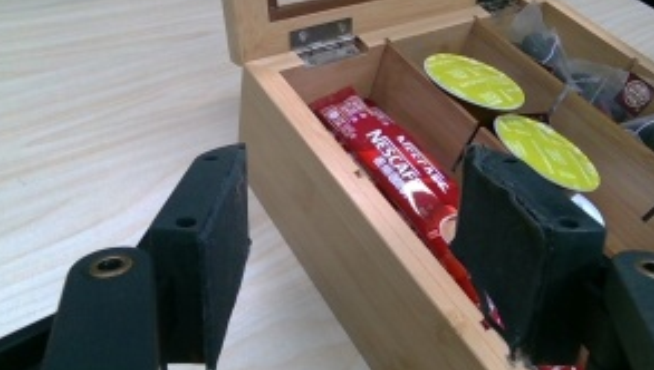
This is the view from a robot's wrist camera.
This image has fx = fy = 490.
> Distance of point (447, 166) from the lens (millimeters)? Reply in plain English.
246 millimeters, roughly.
> farther from camera: point (639, 179) or the wooden box @ (367, 228)? Reply in plain English.
Looks like point (639, 179).
> Of point (12, 83) and point (525, 277), which is a longer way from the camera? Reply in plain English.
It would be point (12, 83).
